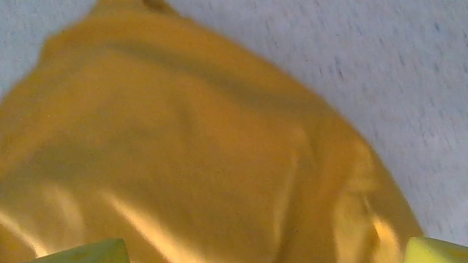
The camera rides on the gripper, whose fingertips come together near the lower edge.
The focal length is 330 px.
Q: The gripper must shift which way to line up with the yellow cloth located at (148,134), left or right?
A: left
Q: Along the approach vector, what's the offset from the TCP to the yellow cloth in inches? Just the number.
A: 4.3
